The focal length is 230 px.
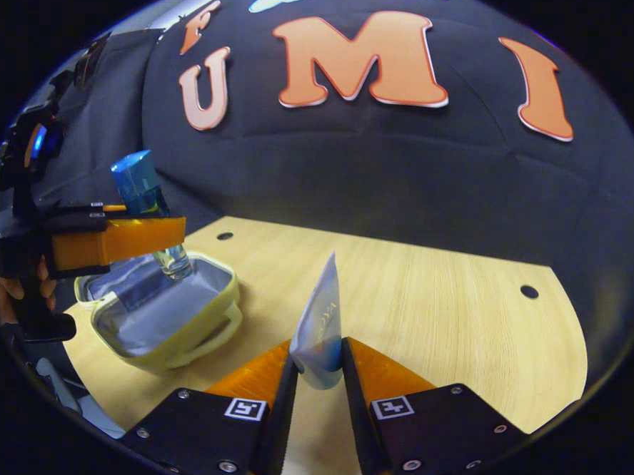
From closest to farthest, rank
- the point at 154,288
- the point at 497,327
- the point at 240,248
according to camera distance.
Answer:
the point at 497,327, the point at 154,288, the point at 240,248

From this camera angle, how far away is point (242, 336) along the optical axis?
346mm

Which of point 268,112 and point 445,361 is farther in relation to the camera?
point 268,112

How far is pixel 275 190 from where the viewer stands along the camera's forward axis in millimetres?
640

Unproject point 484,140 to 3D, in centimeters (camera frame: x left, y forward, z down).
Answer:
(-32.4, 32.1, -21.6)

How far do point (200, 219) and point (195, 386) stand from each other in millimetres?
799

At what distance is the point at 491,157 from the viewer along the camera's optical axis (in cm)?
33.3

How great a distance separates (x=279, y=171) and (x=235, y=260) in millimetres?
289

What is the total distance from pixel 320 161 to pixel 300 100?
0.18 meters

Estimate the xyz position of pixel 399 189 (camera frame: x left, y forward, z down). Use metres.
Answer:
(-0.183, 0.482, -0.122)

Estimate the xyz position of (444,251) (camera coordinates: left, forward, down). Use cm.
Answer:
(-32.1, 51.8, 3.8)

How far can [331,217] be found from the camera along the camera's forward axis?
61.7cm

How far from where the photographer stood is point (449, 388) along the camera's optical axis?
6.2 centimetres

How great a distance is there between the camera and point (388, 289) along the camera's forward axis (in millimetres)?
427

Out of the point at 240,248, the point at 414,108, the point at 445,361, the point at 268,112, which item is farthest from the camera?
the point at 240,248

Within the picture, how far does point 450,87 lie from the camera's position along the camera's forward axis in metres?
0.29

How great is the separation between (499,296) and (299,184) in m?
0.57

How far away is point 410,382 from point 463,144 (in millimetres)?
462

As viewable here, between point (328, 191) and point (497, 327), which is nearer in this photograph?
point (497, 327)

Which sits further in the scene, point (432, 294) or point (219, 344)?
point (432, 294)

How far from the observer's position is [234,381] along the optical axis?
0.08 m

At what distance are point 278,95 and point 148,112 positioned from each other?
29.87 inches

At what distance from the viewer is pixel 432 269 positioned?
0.46m
